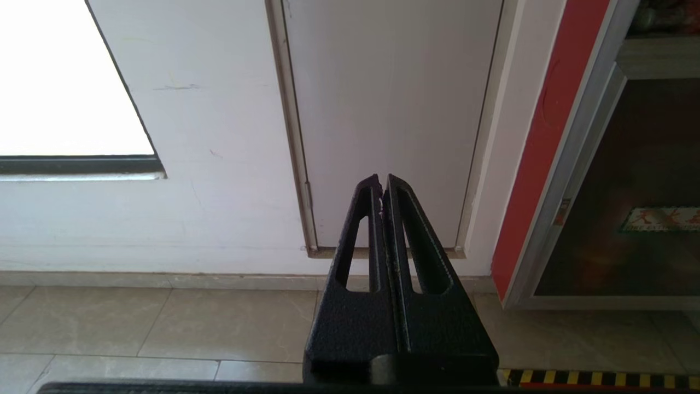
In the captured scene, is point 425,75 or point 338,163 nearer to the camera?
point 425,75

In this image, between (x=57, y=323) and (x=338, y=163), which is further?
(x=57, y=323)

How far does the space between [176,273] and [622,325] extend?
5.544ft

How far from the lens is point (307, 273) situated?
4.648ft

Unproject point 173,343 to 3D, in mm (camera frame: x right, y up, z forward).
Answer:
(-661, -521, 1324)

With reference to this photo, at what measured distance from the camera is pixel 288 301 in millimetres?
1419

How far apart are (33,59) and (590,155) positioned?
1497mm

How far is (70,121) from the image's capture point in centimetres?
115.2

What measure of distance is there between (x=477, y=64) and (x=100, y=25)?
94.2cm

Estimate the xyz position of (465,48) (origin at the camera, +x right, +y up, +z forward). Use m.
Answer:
(0.281, 0.380, 0.878)

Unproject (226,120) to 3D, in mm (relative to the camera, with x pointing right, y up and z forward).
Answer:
(-355, 235, 1015)

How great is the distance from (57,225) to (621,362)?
6.757 feet

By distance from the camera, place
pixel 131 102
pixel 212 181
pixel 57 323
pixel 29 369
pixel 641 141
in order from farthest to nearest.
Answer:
pixel 57 323 → pixel 29 369 → pixel 212 181 → pixel 131 102 → pixel 641 141

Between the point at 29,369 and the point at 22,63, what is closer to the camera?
the point at 22,63

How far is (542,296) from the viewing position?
1114mm

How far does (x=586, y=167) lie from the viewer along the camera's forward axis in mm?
810

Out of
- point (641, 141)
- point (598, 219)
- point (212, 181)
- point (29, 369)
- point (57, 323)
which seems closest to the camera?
point (641, 141)

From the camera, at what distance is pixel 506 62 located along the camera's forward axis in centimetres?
87.7

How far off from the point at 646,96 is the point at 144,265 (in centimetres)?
169.2

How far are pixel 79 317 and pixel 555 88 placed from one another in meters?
1.857

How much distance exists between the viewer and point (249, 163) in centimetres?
110.8

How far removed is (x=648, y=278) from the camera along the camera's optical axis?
41.00 inches

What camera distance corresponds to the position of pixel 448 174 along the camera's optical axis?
1113 mm
